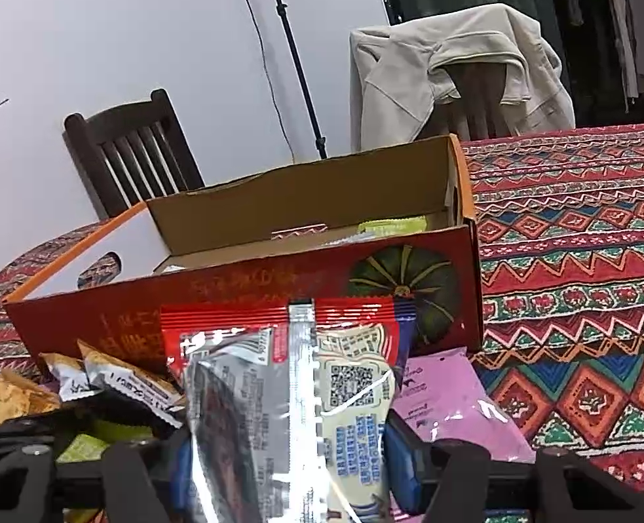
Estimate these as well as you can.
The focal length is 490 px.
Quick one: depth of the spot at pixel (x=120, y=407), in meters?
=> 0.217 meters
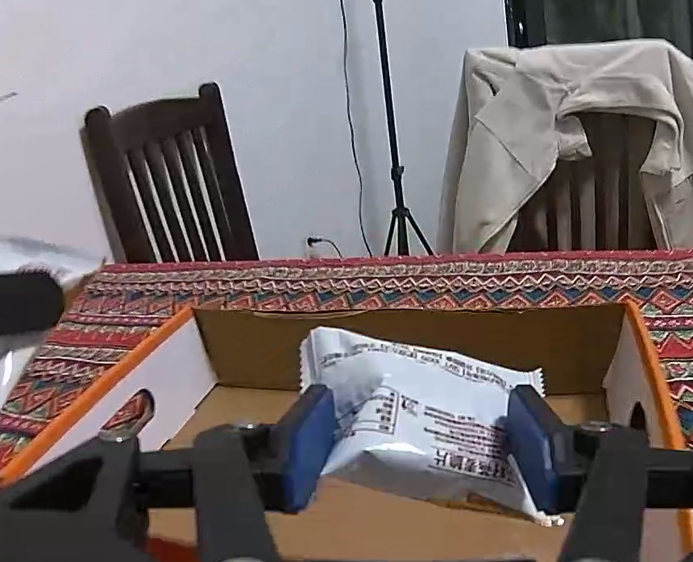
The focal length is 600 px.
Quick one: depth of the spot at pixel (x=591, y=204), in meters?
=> 1.132 meters
